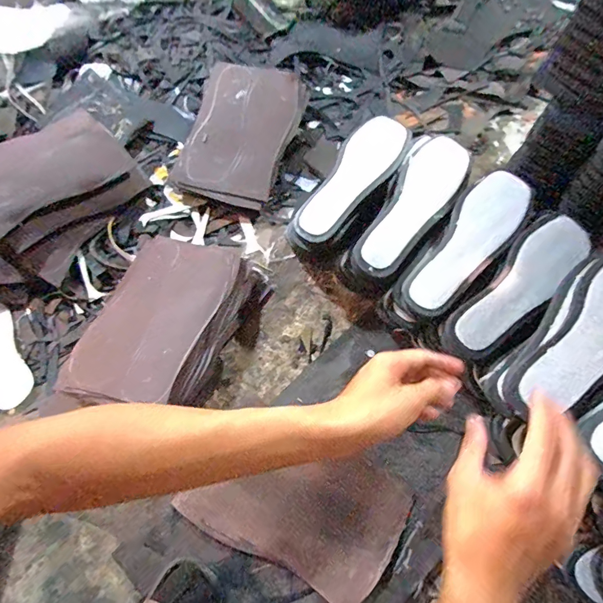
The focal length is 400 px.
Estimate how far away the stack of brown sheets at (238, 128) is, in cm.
73.8
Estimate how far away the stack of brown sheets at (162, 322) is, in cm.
59.7
